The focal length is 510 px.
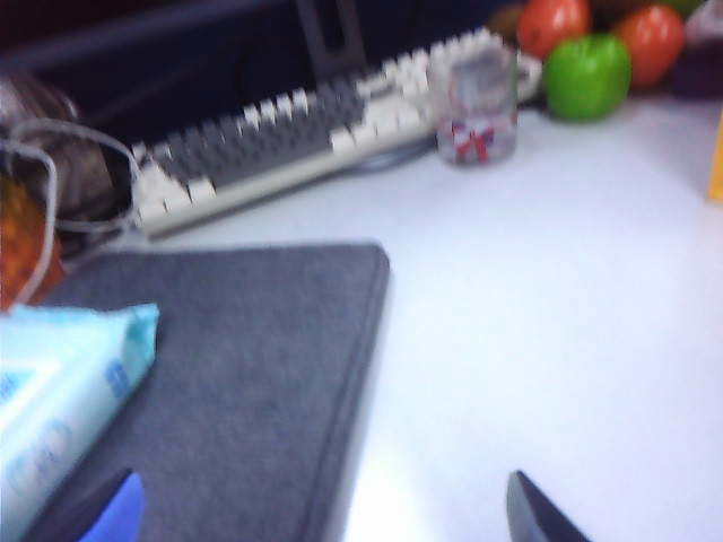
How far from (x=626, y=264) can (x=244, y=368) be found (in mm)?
251

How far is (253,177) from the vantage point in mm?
490

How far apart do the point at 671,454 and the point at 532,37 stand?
1.472 ft

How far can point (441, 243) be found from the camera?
399 millimetres

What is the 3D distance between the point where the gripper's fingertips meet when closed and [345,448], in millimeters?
171

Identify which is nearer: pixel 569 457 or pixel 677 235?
pixel 569 457

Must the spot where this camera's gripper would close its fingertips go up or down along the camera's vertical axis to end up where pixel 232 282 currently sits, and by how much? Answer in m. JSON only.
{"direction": "up", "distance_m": 0.030}

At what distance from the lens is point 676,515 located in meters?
0.213

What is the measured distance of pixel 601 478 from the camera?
232mm

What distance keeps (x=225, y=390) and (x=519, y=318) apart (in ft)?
0.591

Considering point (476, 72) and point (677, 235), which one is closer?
point (677, 235)

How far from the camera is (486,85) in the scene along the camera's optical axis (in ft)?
1.420

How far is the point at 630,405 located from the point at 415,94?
1.288 feet

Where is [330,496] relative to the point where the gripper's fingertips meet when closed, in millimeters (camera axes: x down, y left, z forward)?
(65, 9, 142)

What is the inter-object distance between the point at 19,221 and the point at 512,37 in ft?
1.749

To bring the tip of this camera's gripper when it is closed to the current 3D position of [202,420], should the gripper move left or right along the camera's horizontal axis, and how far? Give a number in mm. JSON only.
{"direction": "left", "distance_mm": 81}

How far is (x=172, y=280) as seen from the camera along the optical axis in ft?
1.279

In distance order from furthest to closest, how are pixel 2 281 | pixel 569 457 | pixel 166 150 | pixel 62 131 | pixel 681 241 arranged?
1. pixel 166 150
2. pixel 62 131
3. pixel 2 281
4. pixel 681 241
5. pixel 569 457

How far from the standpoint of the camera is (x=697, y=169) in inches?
15.92

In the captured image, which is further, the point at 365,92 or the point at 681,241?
the point at 365,92

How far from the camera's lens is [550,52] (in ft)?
1.668

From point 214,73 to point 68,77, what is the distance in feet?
0.486

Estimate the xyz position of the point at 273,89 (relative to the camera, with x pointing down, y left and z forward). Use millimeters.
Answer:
(-224, 119, 629)

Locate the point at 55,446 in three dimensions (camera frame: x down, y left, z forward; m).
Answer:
(0.084, 0.151, 0.247)

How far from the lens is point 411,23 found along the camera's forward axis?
2.073 ft

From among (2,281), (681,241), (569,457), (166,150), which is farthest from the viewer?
(166,150)

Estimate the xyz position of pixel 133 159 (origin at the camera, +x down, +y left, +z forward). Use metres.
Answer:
(-0.119, 0.249, 0.542)
